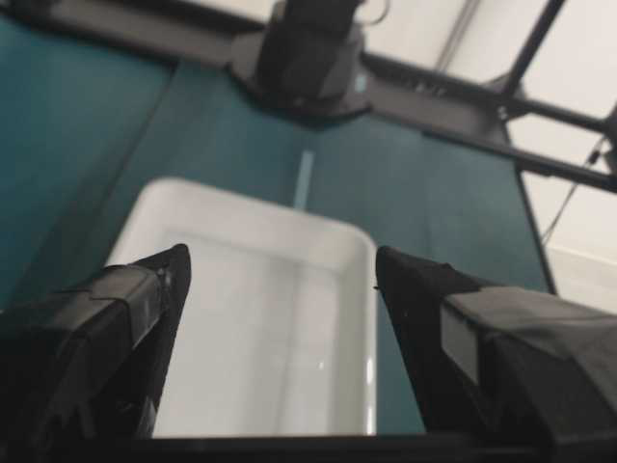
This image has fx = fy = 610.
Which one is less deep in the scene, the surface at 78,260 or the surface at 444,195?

the surface at 78,260

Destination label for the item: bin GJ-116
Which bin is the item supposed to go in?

The item should go in bin GJ-116.

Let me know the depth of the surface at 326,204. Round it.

0.71 m

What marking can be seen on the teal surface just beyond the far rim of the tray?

A pale, narrow straight stripe

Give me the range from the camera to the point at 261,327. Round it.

0.54 m

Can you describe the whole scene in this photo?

An empty white tray with rounded corners sits on a dark teal surface, seen between two dark gripper fingers in the foreground. Behind it, a dark metal frame with a bulky black fixture runs across the top of the view. A pale area is visible beyond the frame.

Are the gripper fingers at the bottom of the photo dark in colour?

Yes, the gripper fingers are dark.

